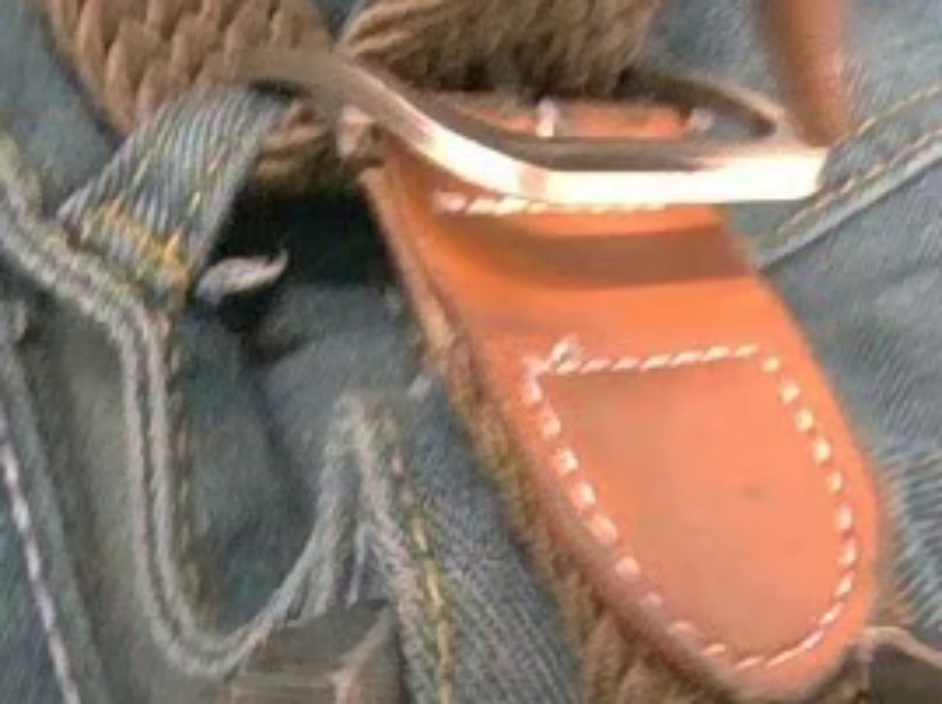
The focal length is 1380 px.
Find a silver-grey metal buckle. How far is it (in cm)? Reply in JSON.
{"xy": [565, 169], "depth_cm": 11.2}
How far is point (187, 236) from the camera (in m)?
0.116
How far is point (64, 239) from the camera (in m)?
0.117
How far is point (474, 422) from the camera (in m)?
0.108
